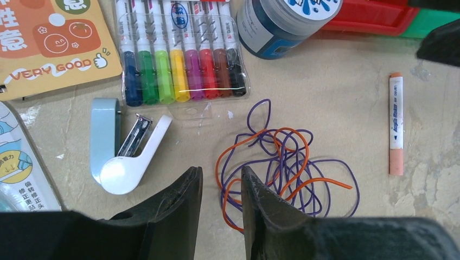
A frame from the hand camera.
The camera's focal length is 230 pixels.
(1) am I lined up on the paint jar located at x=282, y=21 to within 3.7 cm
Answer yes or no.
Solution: No
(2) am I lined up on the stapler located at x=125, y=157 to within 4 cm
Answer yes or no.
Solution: No
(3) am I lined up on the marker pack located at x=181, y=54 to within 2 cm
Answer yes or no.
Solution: No
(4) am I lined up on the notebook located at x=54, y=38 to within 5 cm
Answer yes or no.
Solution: No
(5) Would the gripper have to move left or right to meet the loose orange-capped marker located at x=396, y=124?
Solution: right
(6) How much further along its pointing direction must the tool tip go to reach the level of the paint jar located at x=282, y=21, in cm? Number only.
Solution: 9.3
